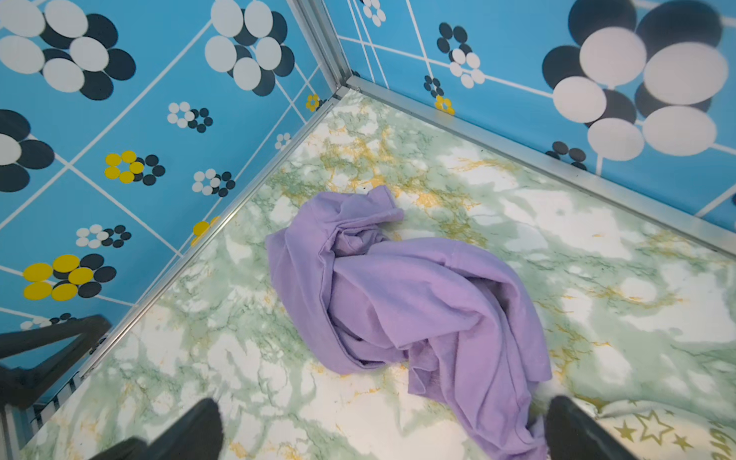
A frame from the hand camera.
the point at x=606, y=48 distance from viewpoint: 30.1 cm.
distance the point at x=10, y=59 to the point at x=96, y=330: 32.7 cm.
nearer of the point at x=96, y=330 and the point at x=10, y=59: The point at x=96, y=330.
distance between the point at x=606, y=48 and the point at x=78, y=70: 57.8 cm.
